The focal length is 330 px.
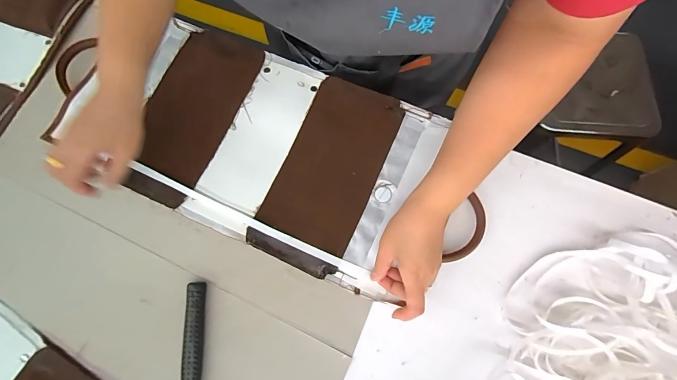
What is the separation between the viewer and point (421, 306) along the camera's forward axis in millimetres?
334

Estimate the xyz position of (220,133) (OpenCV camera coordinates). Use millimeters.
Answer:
(-160, -77, 453)

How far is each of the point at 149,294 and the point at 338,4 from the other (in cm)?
37.6

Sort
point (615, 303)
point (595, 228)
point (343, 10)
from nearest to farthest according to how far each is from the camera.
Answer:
point (343, 10), point (615, 303), point (595, 228)

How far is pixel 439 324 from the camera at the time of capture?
38.7cm

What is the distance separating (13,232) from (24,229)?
0.044ft

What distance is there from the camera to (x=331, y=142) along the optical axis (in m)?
0.442

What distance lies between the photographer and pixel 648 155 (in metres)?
1.242

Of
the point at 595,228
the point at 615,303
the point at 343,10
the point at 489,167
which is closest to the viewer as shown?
the point at 343,10

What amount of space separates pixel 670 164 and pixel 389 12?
1.437 meters

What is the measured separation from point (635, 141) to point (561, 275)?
2.394ft

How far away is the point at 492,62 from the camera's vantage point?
0.984 ft

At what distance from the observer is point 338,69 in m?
0.463

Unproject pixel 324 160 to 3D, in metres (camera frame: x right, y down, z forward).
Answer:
(-0.018, -0.039, 0.437)

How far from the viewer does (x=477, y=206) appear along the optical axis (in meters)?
0.407

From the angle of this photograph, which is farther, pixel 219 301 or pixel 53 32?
pixel 53 32

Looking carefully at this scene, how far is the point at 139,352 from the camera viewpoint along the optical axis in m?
0.370

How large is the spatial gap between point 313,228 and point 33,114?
0.436 meters

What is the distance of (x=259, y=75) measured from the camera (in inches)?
18.33

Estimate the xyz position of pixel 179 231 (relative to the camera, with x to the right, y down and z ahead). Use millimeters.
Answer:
(-200, 52, 421)

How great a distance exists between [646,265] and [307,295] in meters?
0.366

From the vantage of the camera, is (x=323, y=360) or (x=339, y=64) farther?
(x=339, y=64)
